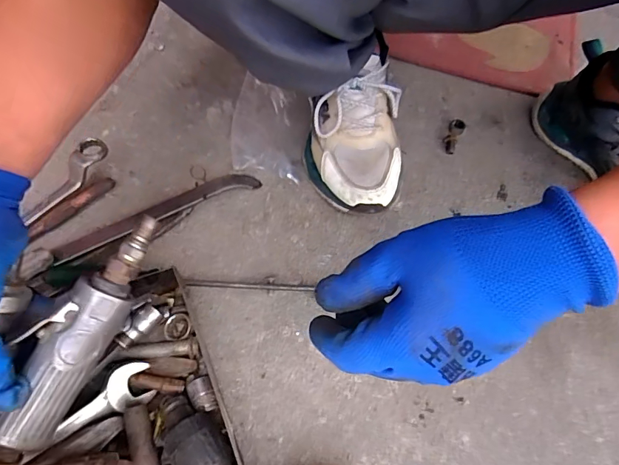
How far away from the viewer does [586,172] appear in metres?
0.46

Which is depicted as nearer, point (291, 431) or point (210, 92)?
point (291, 431)

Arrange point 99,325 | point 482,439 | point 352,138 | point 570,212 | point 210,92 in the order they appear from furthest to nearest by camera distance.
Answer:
point 210,92
point 352,138
point 482,439
point 99,325
point 570,212

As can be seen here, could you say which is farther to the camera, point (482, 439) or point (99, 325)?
point (482, 439)

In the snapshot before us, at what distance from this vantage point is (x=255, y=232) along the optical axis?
45.2cm

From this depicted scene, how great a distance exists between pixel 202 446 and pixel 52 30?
0.918 ft

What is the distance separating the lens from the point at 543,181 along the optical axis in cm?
47.7

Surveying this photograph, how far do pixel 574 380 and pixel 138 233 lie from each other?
1.221 ft

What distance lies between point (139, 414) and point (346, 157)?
29.4cm

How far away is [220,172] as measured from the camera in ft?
1.61

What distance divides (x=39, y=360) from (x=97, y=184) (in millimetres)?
251

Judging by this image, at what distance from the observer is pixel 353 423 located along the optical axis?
0.35 meters

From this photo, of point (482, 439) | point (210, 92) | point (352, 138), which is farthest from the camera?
point (210, 92)

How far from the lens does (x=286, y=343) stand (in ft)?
1.29

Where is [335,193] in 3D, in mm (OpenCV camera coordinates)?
(28, -41, 441)

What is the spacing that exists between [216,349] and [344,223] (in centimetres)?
18.1

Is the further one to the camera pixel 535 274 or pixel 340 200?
pixel 340 200

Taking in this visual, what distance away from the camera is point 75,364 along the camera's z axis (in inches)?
10.02

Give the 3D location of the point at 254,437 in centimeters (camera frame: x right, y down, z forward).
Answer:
(-4.4, 16.7, 35.1)

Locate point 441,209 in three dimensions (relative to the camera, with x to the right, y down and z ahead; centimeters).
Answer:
(14.8, -2.5, 46.0)

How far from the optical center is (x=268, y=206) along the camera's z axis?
46.9cm

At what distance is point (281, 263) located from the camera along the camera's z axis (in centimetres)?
43.5

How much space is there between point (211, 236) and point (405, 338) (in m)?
0.30
